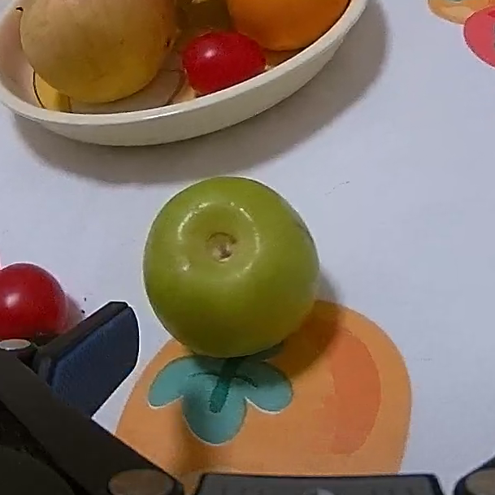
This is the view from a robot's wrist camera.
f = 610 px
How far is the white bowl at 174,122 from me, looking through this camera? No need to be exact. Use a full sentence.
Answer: The camera is separated from the white bowl at 174,122 by 23 cm.
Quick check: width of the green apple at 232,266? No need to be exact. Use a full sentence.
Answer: The green apple at 232,266 measures 5 cm across.
